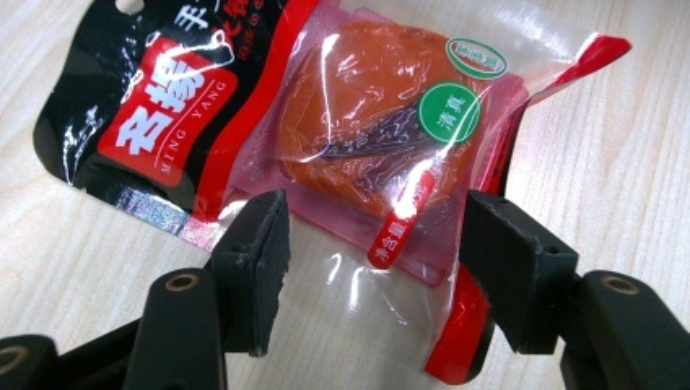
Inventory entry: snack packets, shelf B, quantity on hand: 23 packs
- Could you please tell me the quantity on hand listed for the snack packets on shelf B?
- 23 packs
- Less than 56 mm from the camera: is that where the packet @ [358, 129] is? True or false?
- False
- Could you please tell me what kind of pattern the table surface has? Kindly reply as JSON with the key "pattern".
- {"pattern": "wood grain"}
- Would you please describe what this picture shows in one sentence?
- A black, red and clear plastic food packet labelled "MING YANG" lies on a pale wood-grain surface, with two black gripper fingers reaching towards it.
